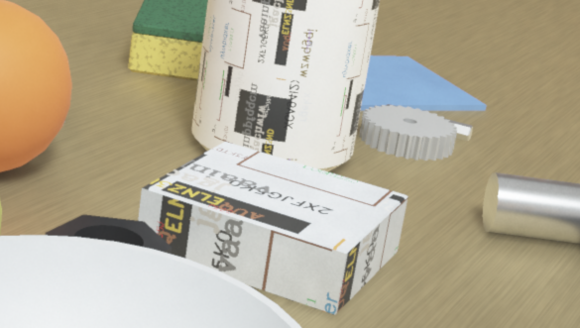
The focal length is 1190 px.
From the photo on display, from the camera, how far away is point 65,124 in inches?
22.83

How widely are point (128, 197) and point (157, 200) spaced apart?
0.191ft

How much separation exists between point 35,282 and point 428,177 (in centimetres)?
26.7

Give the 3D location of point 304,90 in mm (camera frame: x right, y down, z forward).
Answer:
(7, -33, 538)

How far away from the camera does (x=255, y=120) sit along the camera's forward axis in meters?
0.54

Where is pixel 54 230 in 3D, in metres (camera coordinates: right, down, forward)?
(-0.083, 0.023, 0.419)

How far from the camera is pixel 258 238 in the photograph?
438 mm

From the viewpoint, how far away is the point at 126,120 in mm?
598

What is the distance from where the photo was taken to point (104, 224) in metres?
0.43

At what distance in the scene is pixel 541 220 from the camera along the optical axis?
51.8cm

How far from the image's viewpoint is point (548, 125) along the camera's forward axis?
698 mm

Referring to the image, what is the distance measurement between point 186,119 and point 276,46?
0.329ft

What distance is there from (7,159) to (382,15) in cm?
46.9

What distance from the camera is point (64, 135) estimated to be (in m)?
0.57
